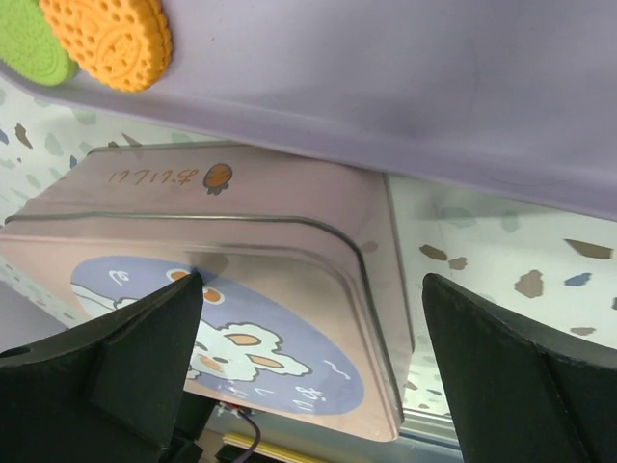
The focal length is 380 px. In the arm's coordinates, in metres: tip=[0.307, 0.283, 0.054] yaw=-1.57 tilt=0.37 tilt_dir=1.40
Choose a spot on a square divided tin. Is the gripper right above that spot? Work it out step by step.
Square divided tin: at (303, 340)
Going straight down, the gripper lands at: (312, 283)
Gap right in the image: about 0.000 m
Gap up in the image: about -0.024 m
Image right, in the arm's axes = (cos(yaw), sin(yaw)) = (cos(-1.57), sin(-1.57)) = (0.001, -1.000)
Image up, in the arm's axes = (-sin(yaw), cos(yaw)) = (1.000, 0.001)
Move = gap right * image right + gap up * image up = 0.000 * (0.001, -1.000) + (-0.024) * (1.000, 0.001) = (-0.024, 0.000) m
Target = tip + move = (0.307, 0.283) + (-0.024, 0.000) = (0.283, 0.283) m
Length of the move = sqrt((-0.024)^2 + 0.000^2) = 0.024 m
Lined up (within 0.02 m)? 0.024 >= 0.02, so no
